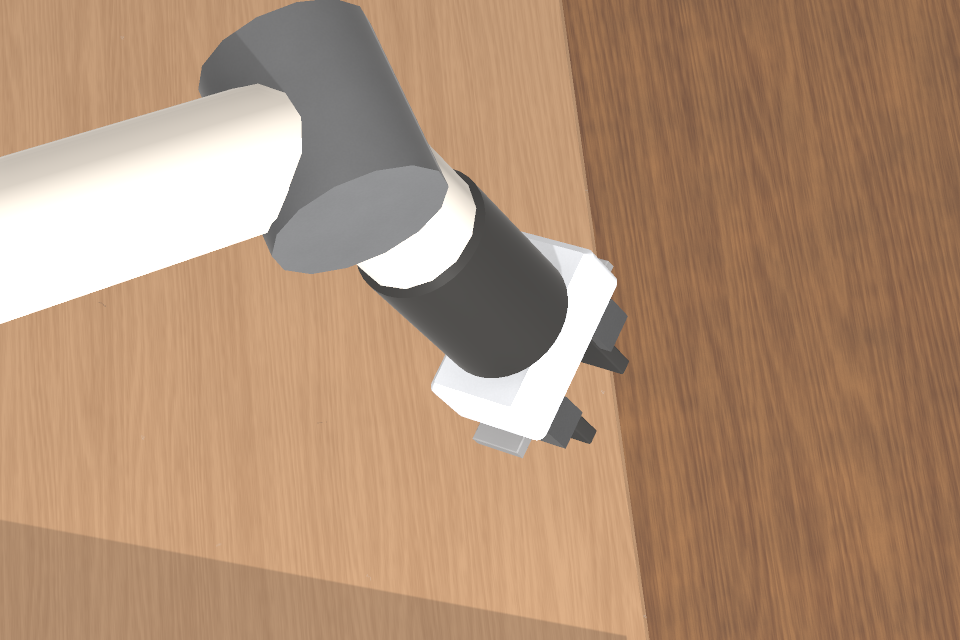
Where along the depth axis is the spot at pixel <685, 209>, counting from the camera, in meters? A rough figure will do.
2.1
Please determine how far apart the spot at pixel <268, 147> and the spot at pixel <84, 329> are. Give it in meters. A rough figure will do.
0.6
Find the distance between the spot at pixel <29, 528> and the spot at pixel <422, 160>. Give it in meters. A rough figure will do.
0.6
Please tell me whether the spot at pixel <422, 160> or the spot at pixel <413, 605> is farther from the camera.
spot at pixel <413, 605>
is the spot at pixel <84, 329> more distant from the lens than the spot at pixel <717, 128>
no
